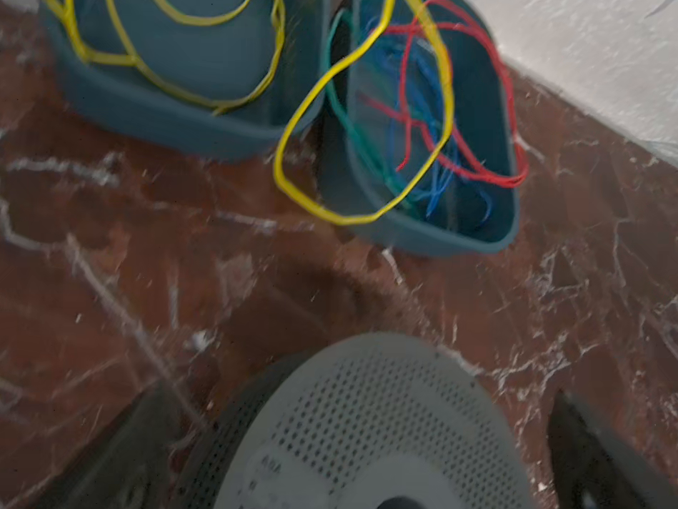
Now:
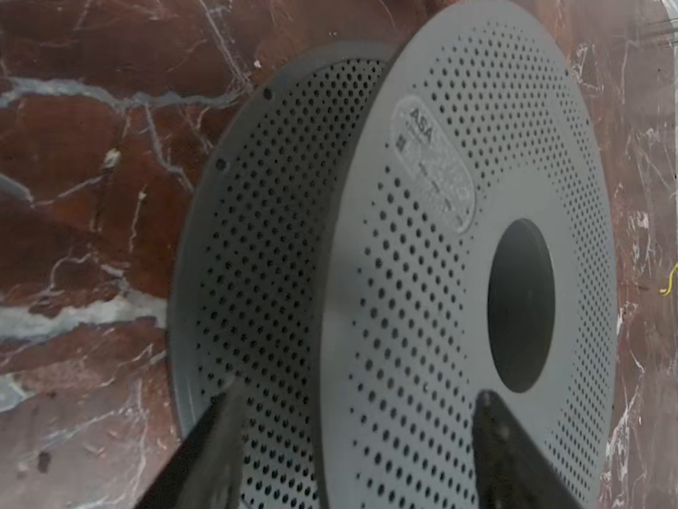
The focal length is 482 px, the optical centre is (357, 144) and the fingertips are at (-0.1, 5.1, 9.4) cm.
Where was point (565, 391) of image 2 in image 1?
out of view
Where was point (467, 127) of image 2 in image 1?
[317, 449]
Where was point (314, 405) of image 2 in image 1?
out of view
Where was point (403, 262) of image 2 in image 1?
out of view
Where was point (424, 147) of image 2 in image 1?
[274, 480]
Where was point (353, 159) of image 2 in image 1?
out of view
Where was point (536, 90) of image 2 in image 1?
[396, 388]
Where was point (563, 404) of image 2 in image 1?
out of view
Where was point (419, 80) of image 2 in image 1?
[267, 436]
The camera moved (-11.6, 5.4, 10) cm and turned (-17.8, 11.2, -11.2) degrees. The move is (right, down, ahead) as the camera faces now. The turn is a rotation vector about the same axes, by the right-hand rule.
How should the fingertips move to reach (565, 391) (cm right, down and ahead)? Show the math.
Same point in image 1: out of view, so can't triangulate
Estimated depth ≈ 18.6 cm
Right of the camera ≈ 8.0 cm
Down from the camera ≈ 8.9 cm
From the fingertips = (right, down, depth) − fingertips = (8.0, 8.9, 18.6) − (-0.1, 5.1, 9.4) = (8.1, 3.8, 9.2) cm
If I closed now, would that point be between the fingertips? no
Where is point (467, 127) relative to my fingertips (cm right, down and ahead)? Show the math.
Same point in image 1: (317, 449)
Lens distortion: small
Without the rotation = (317, 449) rotated by (17.8, -11.2, 11.2) degrees = (190, 257)
Parallax in x = 190 − 467 = -277 px
Pixels from centre = 190 − 357 = -167 px
Depth = (focal length × move right − pixels from centre × move ahead) / parallax = (482 × (-11.6) − (-167) × 10) / (-277) = (-5591.2 − (-1670)) / (-277) = -3921.2 / (-277) = 14.2 cm
Right of the camera = (x − centre x) × depth / focal length = (467 − 357) × 14.2 / 482 = 3.2 cm
Down from the camera = (y − centre y) × depth / focal length = (127 − 144) × 14.2 / 482 = -0.5 cm
From the fingertips = (right, down, depth) − fingertips = (3.2, -0.5, 14.2) − (-0.1, 5.1, 9.4) = (3.3, -5.6, 4.8) cm
If I closed now, would that point be between the fingertips? no
